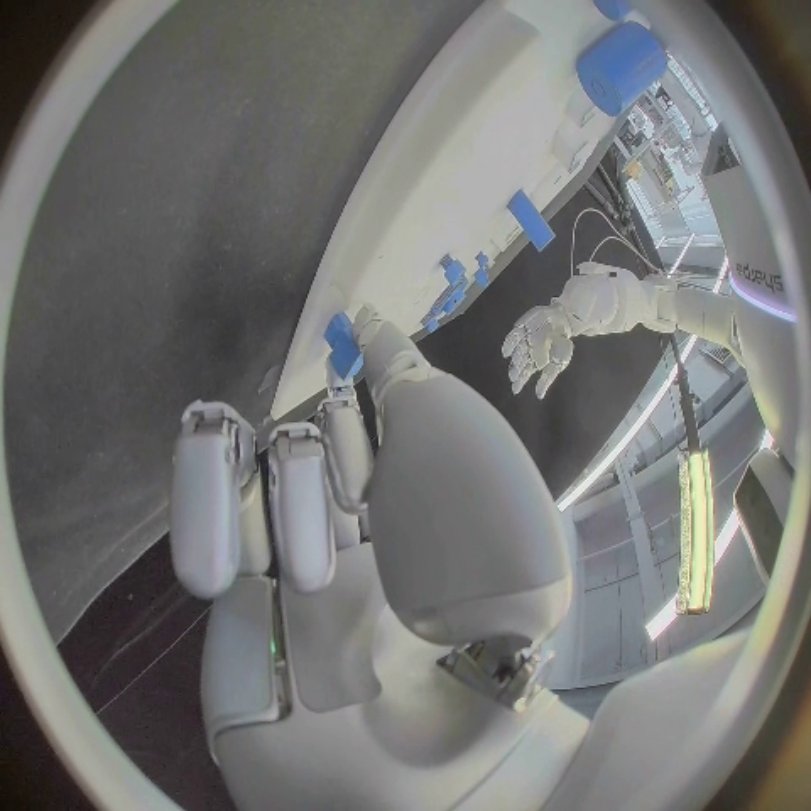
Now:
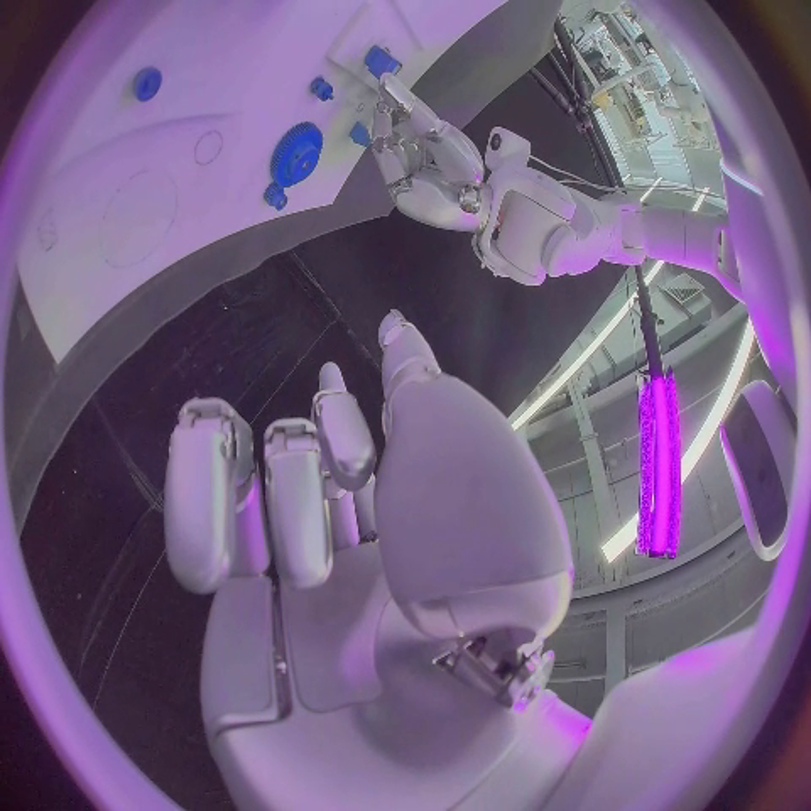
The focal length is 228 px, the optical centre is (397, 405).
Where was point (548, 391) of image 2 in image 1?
[595, 470]
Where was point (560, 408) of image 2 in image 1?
[607, 487]
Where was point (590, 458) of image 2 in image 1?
[637, 538]
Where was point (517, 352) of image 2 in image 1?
[569, 436]
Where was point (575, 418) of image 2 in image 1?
[622, 497]
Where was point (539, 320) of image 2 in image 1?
[590, 404]
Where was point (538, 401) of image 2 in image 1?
[585, 481]
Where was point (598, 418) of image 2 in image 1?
[645, 496]
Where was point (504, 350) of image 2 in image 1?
[557, 434]
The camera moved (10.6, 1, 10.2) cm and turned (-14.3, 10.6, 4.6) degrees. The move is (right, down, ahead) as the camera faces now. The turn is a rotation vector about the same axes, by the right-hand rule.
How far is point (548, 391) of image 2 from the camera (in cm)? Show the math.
Same point in image 1: (595, 470)
Lens distortion: too large to triangulate
Estimated depth ≈ 228.8 cm
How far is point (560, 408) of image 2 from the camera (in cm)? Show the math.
Same point in image 1: (607, 487)
Lens distortion: too large to triangulate
Estimated depth ≈ 247.6 cm
